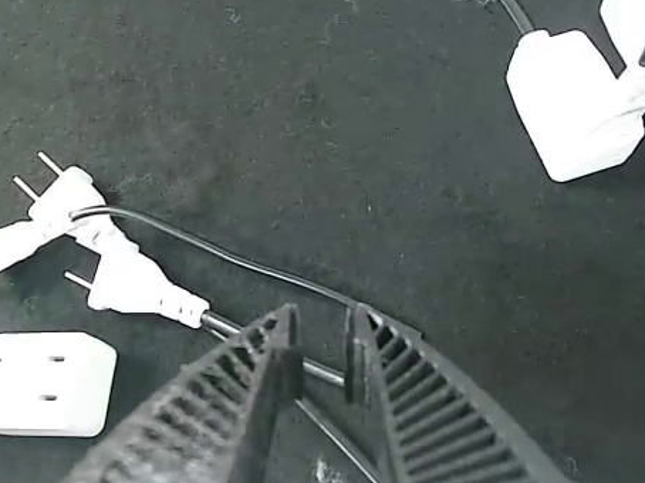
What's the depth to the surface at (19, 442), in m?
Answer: 0.216
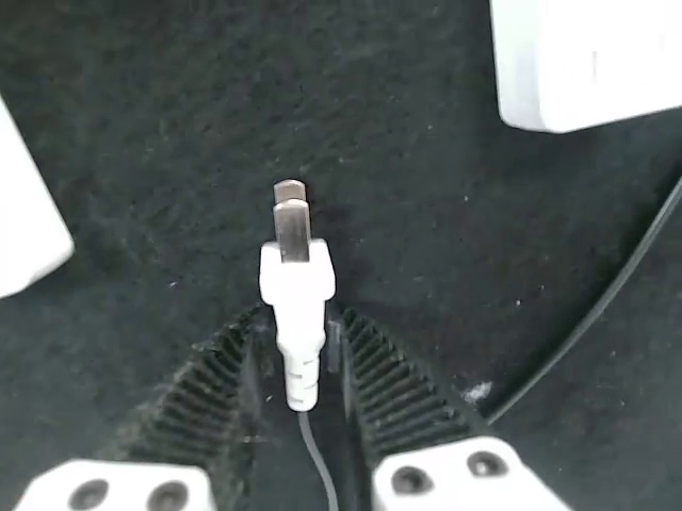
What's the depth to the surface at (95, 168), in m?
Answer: 0.098
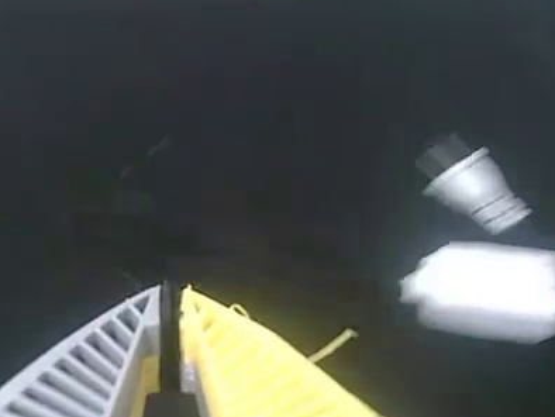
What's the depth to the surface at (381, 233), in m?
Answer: 0.289
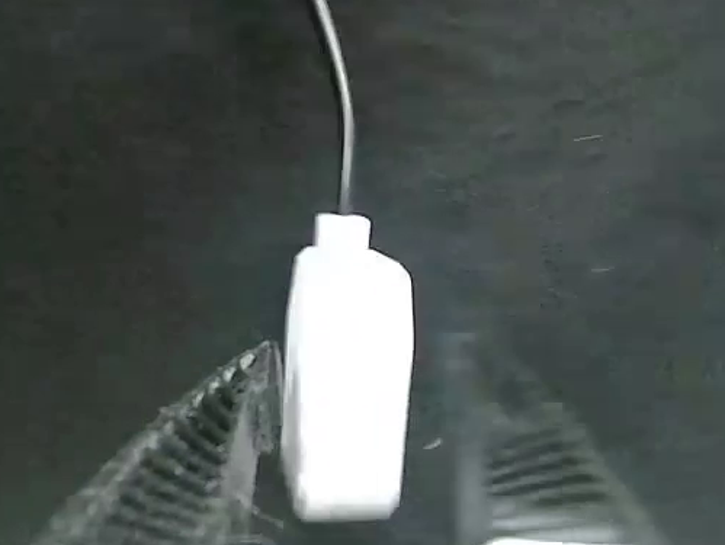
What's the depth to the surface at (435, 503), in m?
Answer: 0.166
